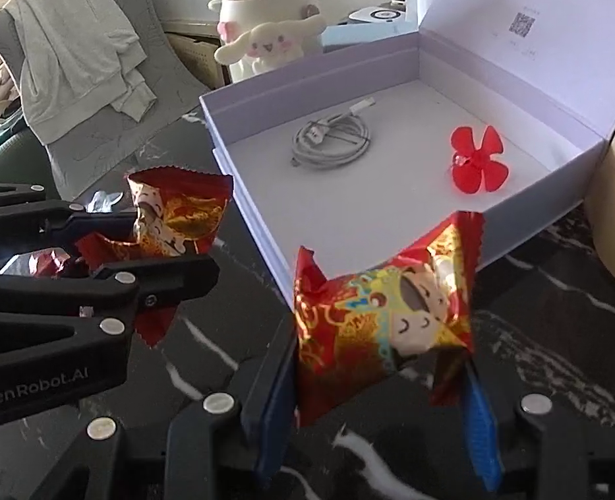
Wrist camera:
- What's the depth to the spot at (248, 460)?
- 0.070 metres
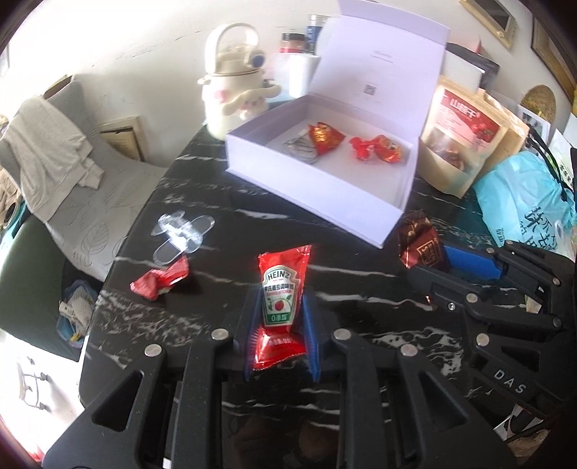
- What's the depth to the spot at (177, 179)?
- 0.285 metres
